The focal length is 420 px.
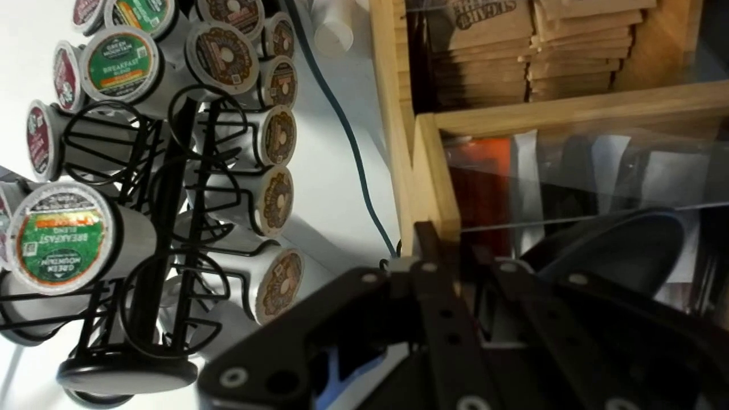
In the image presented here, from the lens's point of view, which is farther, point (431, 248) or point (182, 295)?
point (182, 295)

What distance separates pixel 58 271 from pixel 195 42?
0.529 feet

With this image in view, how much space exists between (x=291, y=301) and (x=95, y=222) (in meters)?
0.120

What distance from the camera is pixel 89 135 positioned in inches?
9.91

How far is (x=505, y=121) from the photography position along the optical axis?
0.166 m

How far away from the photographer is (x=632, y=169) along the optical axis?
0.568ft

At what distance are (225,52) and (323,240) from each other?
0.537 meters

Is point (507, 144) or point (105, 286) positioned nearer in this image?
point (507, 144)

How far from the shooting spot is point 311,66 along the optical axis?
1.452ft

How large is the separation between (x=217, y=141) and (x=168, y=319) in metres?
0.123

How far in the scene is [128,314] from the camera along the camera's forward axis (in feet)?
0.779

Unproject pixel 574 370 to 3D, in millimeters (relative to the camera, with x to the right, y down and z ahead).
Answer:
(38, 31, 78)

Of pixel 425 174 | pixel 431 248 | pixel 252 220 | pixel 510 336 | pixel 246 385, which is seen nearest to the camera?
pixel 246 385

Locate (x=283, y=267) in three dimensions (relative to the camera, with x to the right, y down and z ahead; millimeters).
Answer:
(-48, 35, 241)

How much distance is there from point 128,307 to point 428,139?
0.647ft

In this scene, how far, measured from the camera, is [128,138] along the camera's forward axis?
27.8cm

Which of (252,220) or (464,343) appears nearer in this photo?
(464,343)

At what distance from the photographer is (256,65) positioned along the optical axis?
0.299 m

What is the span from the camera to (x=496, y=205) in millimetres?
177

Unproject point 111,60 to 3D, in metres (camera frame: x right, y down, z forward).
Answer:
(-0.153, -0.087, 0.250)

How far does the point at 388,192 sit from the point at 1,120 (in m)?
0.501

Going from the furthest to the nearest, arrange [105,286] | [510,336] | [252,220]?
1. [252,220]
2. [105,286]
3. [510,336]

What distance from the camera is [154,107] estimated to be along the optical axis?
25.9 centimetres
